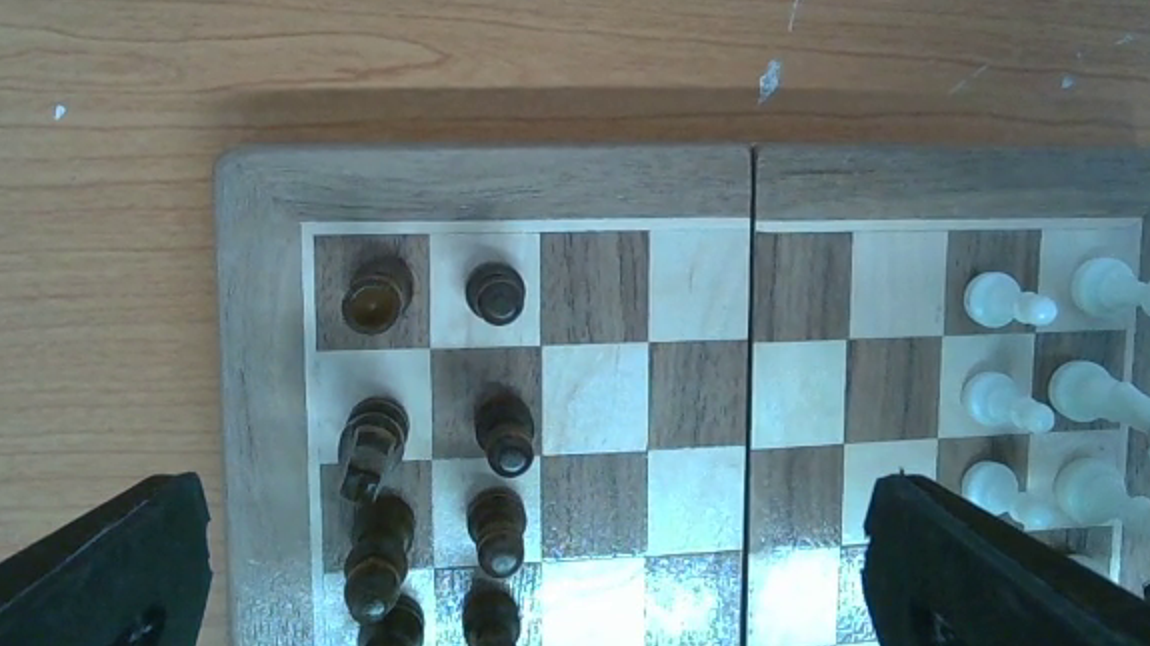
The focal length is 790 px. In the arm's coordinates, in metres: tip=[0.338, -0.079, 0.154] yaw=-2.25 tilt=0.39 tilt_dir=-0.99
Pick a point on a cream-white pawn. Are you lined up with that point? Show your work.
Cream-white pawn: at (995, 299)
Where the gripper would land: (484, 344)
Error right in the image ~ 0.145 m
Error up in the image ~ 0.010 m
Image right, in the arm's axes = (cos(yaw), sin(yaw)) = (cos(-2.25), sin(-2.25)) = (-0.628, -0.778)
Image up, in the arm's axes = (-sin(yaw), cos(yaw)) = (0.778, -0.628)
Move = error right * image right + error up * image up = 0.145 * (-0.628, -0.778) + 0.010 * (0.778, -0.628) = (-0.083, -0.119) m
New position = tip + move = (0.338, -0.079) + (-0.083, -0.119) = (0.255, -0.198) m
Length of the move = sqrt((-0.083)**2 + (-0.119)**2) = 0.145 m
Lined up (within 0.02 m)? 0.145 >= 0.02, so no
